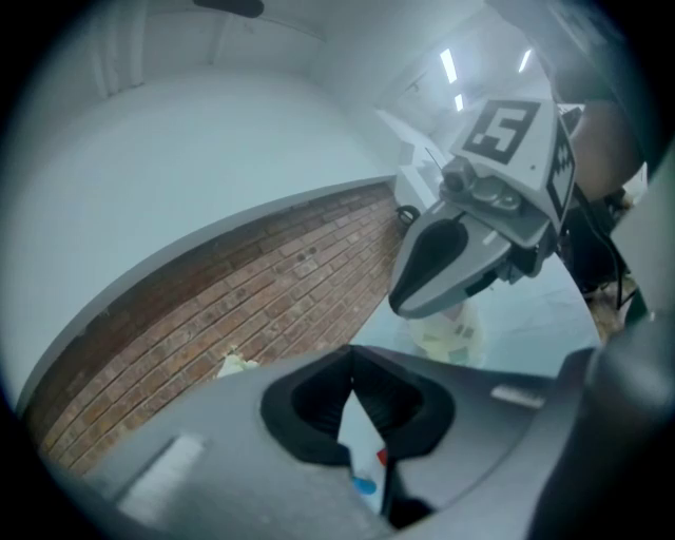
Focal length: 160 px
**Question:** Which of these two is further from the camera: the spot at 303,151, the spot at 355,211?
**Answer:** Between the spot at 303,151 and the spot at 355,211, the greater distance from the camera belongs to the spot at 355,211.

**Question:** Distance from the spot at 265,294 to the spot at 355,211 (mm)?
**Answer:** The real-world distance between the spot at 355,211 and the spot at 265,294 is approximately 723 mm.

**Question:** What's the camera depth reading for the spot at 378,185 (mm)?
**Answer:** The range from the camera to the spot at 378,185 is 1231 mm.

